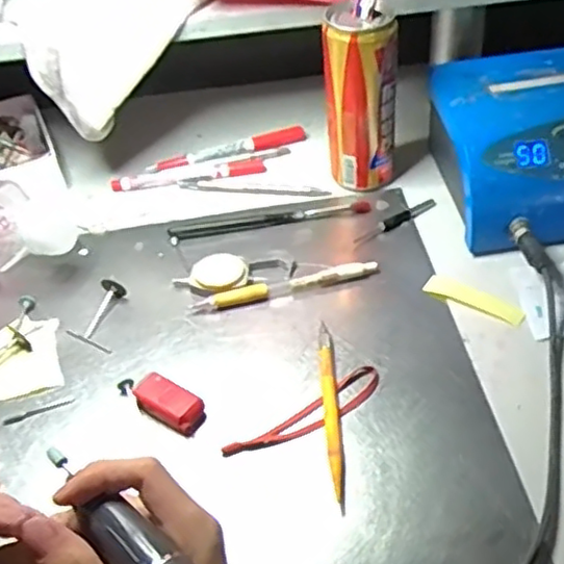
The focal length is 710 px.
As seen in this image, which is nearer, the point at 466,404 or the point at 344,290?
the point at 466,404

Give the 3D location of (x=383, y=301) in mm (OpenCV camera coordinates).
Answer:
(74, 14, 513)

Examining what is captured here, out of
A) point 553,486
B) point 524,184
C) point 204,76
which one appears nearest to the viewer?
point 553,486

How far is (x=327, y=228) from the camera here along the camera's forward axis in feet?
1.876

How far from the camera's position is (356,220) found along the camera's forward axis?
0.574m

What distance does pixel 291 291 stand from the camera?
20.25 inches

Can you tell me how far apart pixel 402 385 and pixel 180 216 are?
0.246 m

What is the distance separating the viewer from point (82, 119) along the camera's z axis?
548 mm

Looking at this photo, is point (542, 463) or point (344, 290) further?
point (344, 290)

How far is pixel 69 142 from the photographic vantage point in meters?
0.619

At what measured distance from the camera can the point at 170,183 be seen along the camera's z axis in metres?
0.621

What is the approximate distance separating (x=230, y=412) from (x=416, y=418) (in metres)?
0.117

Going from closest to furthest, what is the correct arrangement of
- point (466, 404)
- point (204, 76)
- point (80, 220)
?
point (466, 404), point (80, 220), point (204, 76)

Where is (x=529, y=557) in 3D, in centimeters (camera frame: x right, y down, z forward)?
(13.1, 14.6, 35.9)

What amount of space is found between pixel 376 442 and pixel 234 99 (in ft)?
1.305

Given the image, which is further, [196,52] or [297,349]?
[196,52]

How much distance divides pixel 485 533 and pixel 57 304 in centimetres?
33.5

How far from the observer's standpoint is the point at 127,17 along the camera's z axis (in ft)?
1.876

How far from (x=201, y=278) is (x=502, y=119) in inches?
9.98

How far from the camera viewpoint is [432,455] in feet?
1.367

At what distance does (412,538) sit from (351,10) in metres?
0.379

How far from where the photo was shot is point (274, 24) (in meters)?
0.553

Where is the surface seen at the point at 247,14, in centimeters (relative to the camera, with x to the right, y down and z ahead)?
(-2.5, -19.8, 54.0)
